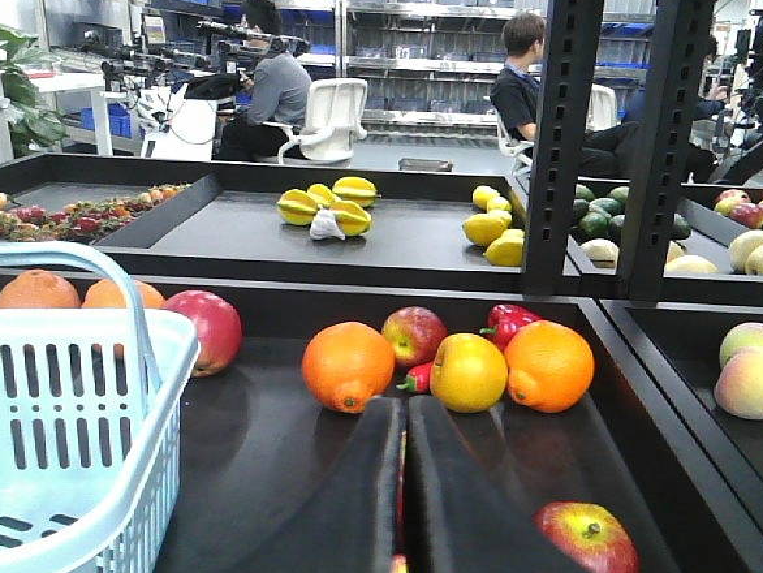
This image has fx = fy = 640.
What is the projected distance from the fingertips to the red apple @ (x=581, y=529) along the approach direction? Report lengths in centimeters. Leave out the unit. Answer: 23.2
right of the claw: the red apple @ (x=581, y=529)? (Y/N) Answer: Y
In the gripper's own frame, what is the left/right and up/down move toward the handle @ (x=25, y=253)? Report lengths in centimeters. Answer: left 20.2, then down 4.2
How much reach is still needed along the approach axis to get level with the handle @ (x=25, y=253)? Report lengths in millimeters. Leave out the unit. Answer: 239
